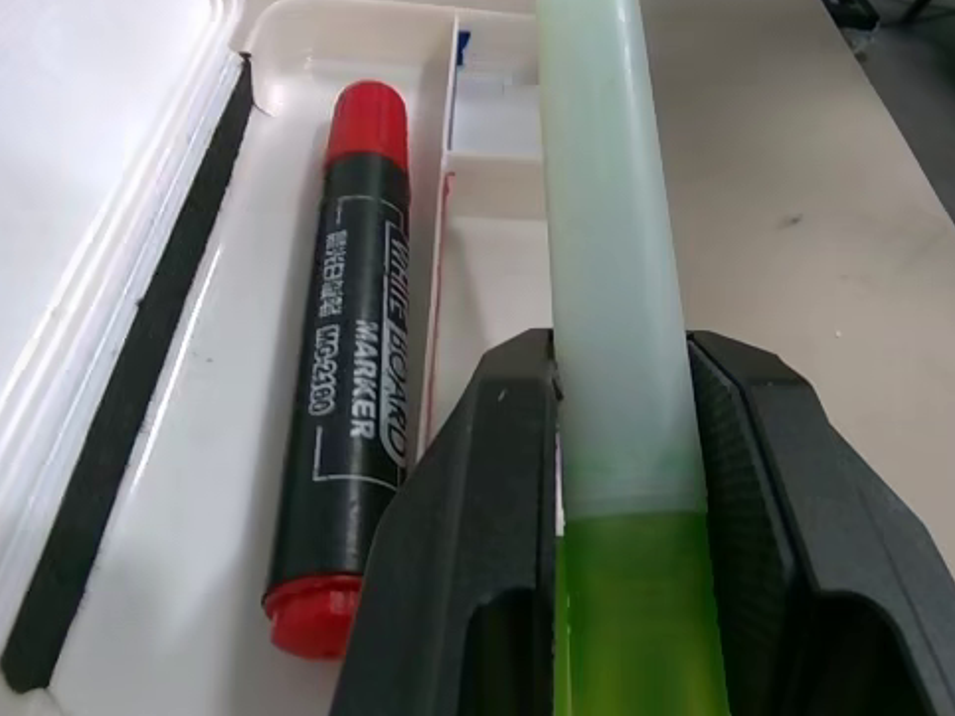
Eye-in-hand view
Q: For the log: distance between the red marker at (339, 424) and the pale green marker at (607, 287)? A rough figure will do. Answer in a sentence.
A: distance from the red marker at (339, 424) to the pale green marker at (607, 287) is roughly 5 cm
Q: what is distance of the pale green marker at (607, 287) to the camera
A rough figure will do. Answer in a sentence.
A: Along the camera's viewing axis, the pale green marker at (607, 287) is 9 cm out.
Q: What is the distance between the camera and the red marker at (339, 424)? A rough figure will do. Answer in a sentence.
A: The z-distance from the camera to the red marker at (339, 424) is 12 cm.
